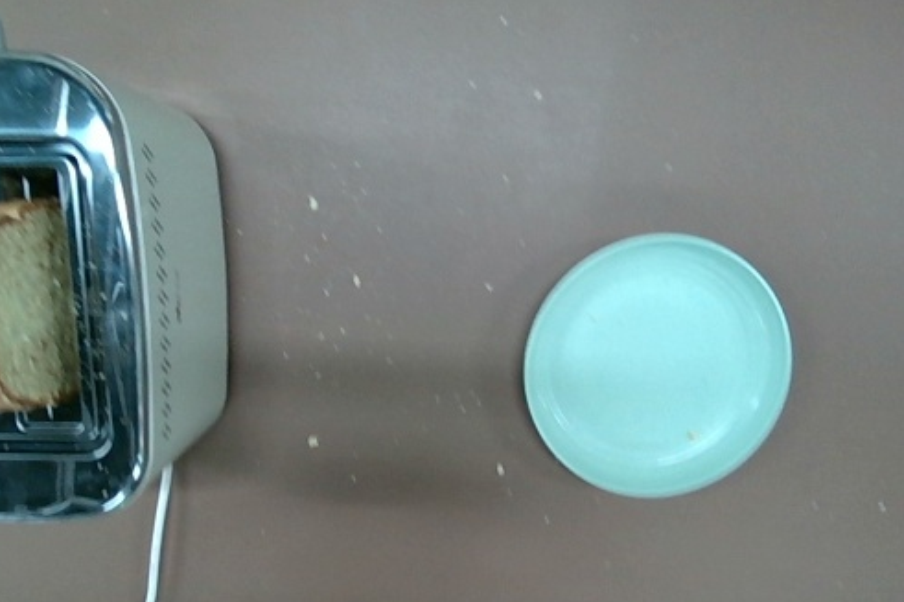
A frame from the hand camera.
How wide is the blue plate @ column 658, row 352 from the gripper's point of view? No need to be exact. 20 centimetres
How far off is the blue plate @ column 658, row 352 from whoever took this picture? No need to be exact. 54 centimetres
